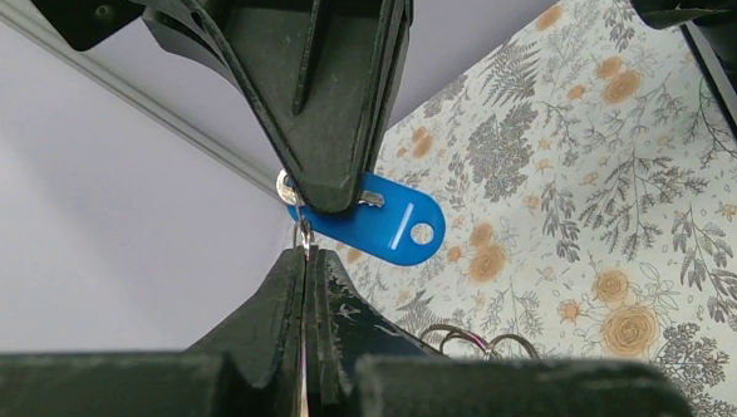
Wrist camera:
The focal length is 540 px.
1. Let me know the depth of point (x=192, y=157).
1: 39.1 inches 2: 57.0 inches
1
2. How much distance separates the camera from point (x=480, y=87)?
1: 30.1 inches 2: 14.5 inches
1
3. What's the distance between point (x=183, y=119) and point (x=480, y=87)?
1: 14.4 inches 2: 21.7 inches 3: 9.5 inches
2
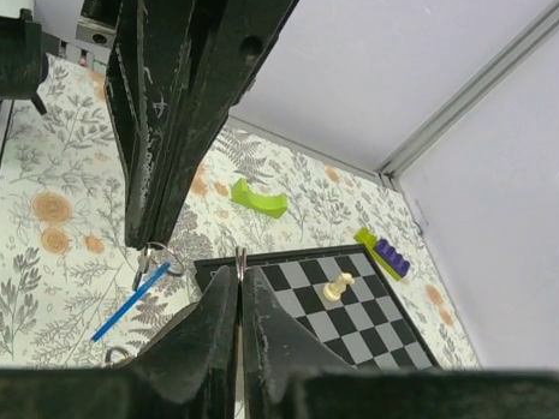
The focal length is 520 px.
4. Let me know the depth of point (x=88, y=17).
1: 8.3 inches 2: 12.4 inches
1
5. How much distance separates the camera from point (x=553, y=178)?
1: 11.0 inches 2: 32.4 inches 3: 18.9 inches
2
6. What's the distance between point (x=317, y=127) and point (x=285, y=285)?
1: 34.7 inches 2: 17.6 inches
2
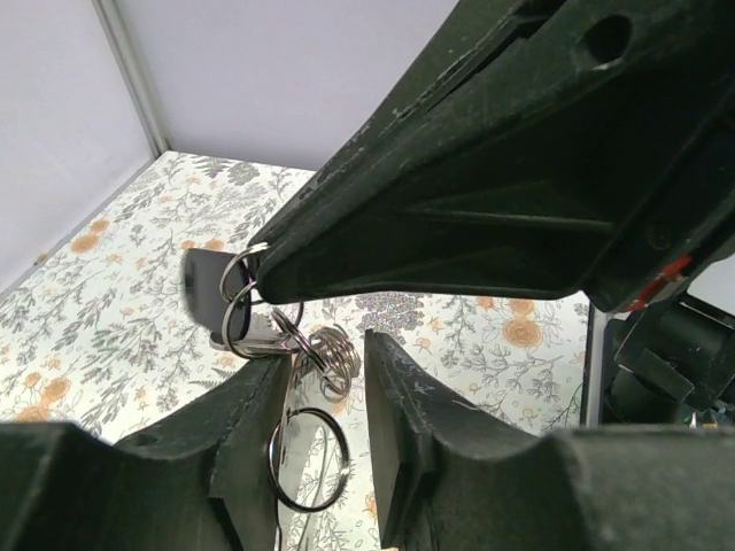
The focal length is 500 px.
7. Let me know the depth of point (x=427, y=421).
1: 6.2 inches 2: 3.1 inches
2
8. How much distance separates the camera from point (x=253, y=358)?
1: 2.7 inches 2: 4.5 inches
2
9. What's the distance between point (x=702, y=319) and point (x=408, y=56)?
1: 34.2 inches 2: 18.0 inches 3: 5.0 inches 4: 9.5 inches
2
